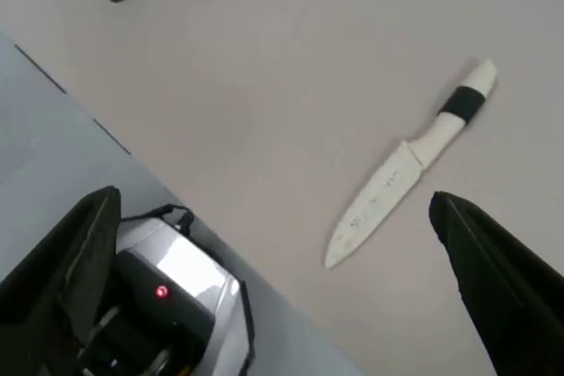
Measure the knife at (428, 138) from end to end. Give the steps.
Real size: about 21.6 cm
Opposite edges: (325, 257), (493, 65)
Size in pixels = sqrt((493 - 325)^2 + (257 - 65)^2) = 255 px
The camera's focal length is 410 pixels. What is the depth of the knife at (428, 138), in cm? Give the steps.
Depth = focal length * real size / size in pixels = 410 * 21.6 / 255 = 34.7 cm
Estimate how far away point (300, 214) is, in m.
0.340
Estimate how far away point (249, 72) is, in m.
0.365
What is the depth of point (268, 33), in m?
0.370
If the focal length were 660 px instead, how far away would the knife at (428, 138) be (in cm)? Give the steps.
Depth = focal length * real size / size in pixels = 660 * 21.6 / 255 = 55.9 cm
